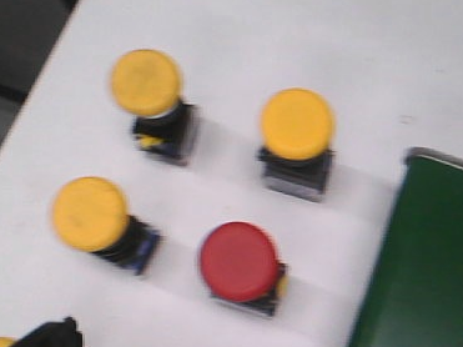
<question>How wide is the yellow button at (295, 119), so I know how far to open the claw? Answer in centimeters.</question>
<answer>4 centimeters</answer>
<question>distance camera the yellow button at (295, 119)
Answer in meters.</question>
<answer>0.30 meters</answer>
